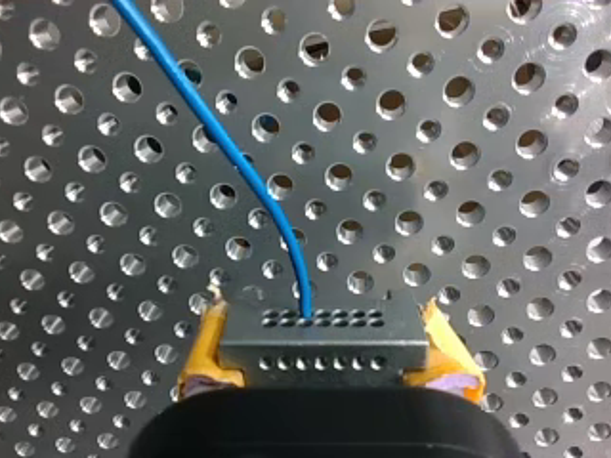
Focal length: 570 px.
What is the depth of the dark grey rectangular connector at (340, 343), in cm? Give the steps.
True size ≈ 4.3 cm
Opposite edges: (220, 343), (426, 343)
Apparent size = 426 - 220 = 206 px
Distance = focal length × true size / apparent size = 570 × 4.3 / 206 = 11.9 cm
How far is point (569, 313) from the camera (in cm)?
20.4
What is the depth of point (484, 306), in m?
0.208
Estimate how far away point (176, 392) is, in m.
0.236
